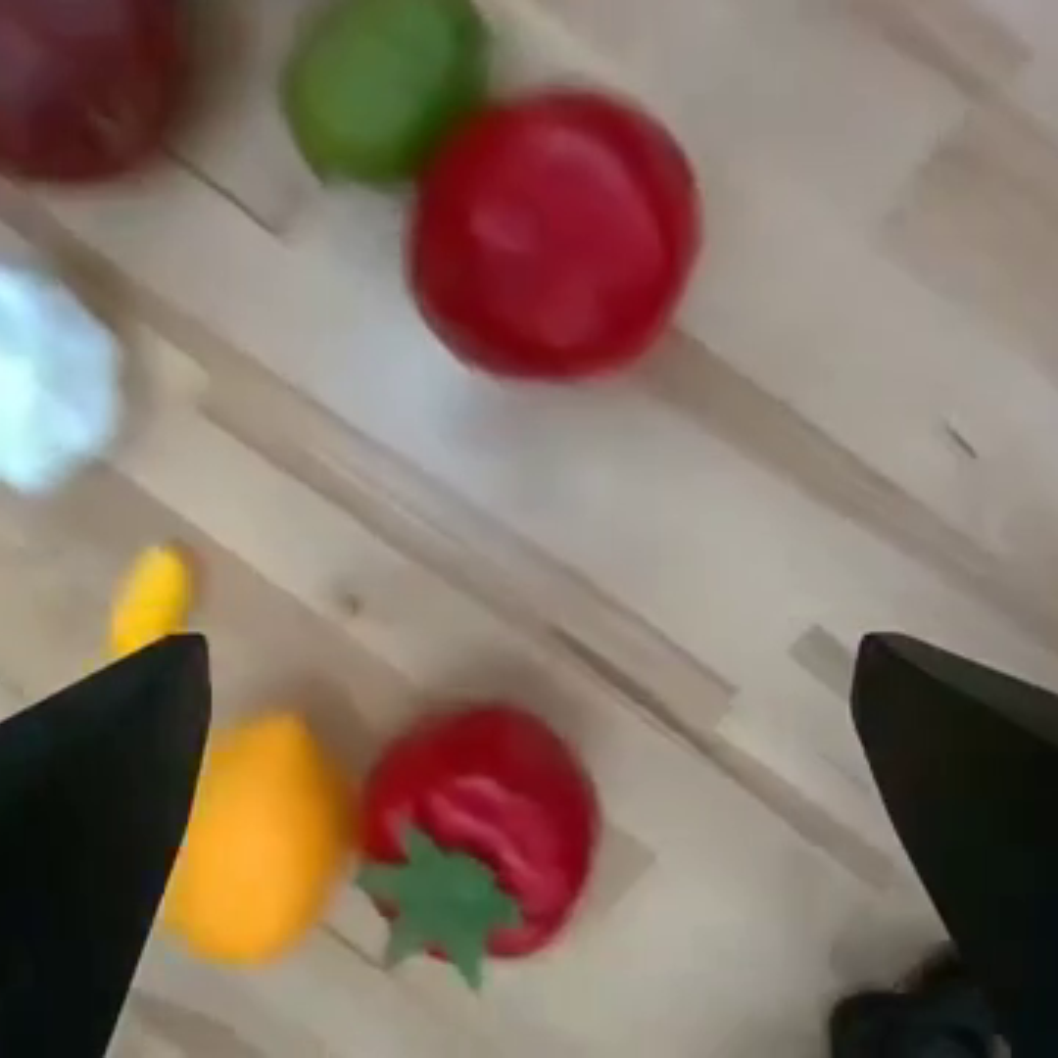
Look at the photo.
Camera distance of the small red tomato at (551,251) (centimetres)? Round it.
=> about 20 centimetres
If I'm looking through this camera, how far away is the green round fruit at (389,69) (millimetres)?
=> about 212 millimetres
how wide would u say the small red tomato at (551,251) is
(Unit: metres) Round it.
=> about 0.06 metres
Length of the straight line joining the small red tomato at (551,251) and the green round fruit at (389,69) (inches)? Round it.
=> about 2 inches
